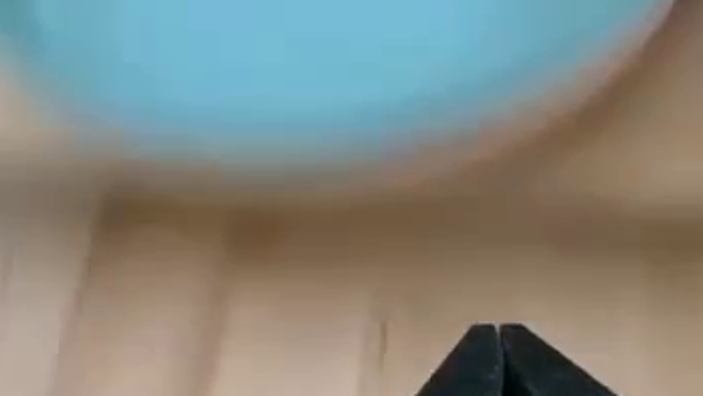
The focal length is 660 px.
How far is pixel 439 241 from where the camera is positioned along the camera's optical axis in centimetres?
19.7

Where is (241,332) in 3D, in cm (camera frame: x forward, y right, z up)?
(19.8, -3.2, -4.0)

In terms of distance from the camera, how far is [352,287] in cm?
19.6

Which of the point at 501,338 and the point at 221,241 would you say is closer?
the point at 501,338

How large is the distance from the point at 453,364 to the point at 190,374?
0.419 feet

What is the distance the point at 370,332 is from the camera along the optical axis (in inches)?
7.41

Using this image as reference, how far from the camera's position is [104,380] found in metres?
0.20

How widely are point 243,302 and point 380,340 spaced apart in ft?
0.15

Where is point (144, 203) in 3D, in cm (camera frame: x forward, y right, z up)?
(22.9, -6.8, -0.2)

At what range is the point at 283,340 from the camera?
0.634ft

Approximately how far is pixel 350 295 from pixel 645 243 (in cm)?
8.8

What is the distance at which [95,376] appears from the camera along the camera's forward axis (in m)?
0.20

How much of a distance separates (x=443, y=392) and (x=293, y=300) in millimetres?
125

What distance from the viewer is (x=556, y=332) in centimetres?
17.5

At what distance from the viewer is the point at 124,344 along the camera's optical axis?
205 mm

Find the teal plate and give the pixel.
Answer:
(328, 11)

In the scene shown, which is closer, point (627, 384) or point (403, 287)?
point (627, 384)

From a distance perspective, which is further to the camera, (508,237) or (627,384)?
(508,237)
